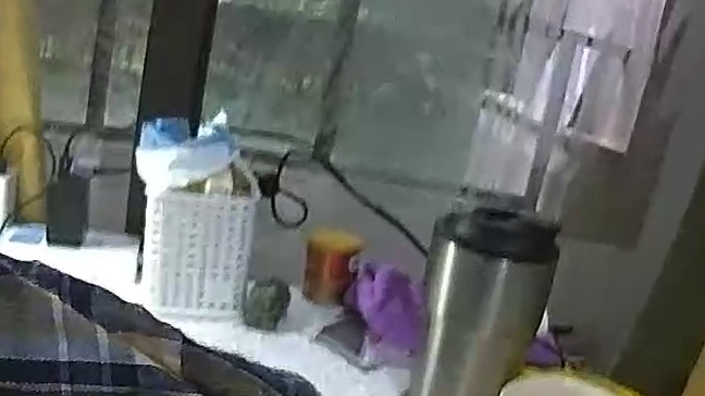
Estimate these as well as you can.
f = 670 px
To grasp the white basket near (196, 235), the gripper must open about 0.09 meters.
